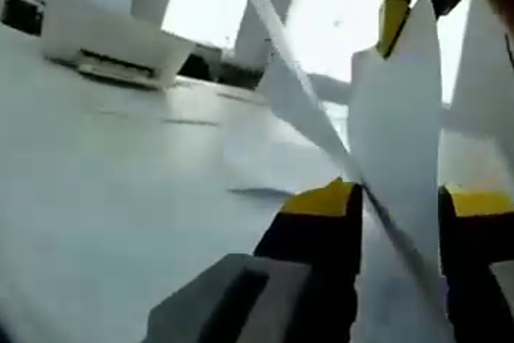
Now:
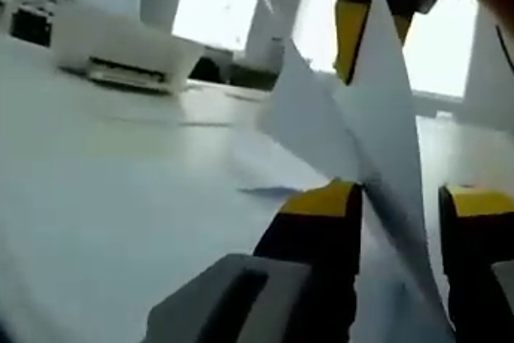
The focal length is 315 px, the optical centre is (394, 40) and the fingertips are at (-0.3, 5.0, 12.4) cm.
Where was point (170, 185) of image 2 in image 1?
[156, 182]
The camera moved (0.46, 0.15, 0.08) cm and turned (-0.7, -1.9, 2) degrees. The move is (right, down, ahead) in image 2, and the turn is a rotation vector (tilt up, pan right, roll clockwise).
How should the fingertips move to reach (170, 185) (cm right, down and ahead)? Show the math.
Match in image 1: (156, 182)
Lens distortion: too large to triangulate
Depth by eye ≈ 21.7 cm
Right of the camera ≈ -21.1 cm
Down from the camera ≈ 13.7 cm
Offset = (right, down, depth) - fingertips = (-21.1, 13.7, 21.7) - (-0.3, 5.0, 12.4) = (-20.8, 8.7, 9.3) cm
Between the fingers? no
